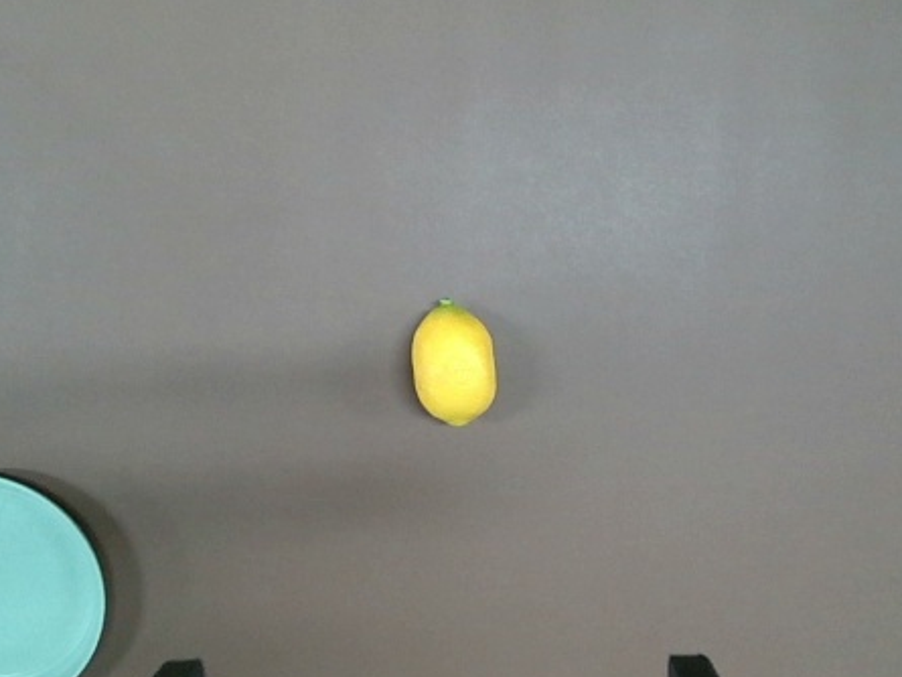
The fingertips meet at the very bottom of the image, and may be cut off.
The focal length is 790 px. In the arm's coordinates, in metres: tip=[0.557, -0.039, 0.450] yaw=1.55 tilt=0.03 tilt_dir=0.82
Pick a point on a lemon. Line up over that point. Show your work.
Lemon: at (453, 353)
Where the gripper would land: (458, 391)
Error right in the picture ~ -0.004 m
Error up in the picture ~ 0.027 m
Picture right, in the arm's axes = (cos(yaw), sin(yaw)) = (cos(1.55), sin(1.55)) = (0.021, 1.000)
Picture up, in the arm's axes = (-sin(yaw), cos(yaw)) = (-1.000, 0.021)
Move = error right * picture right + error up * picture up = -0.004 * (0.021, 1.000) + 0.027 * (-1.000, 0.021) = (-0.027, -0.003) m
Goal = tip + move = (0.557, -0.039) + (-0.027, -0.003) = (0.530, -0.042) m
Distance to move = sqrt((-0.027)**2 + (-0.003)**2) = 0.027 m
Lined up before moving (within 0.02 m)? 0.027 >= 0.02, so no
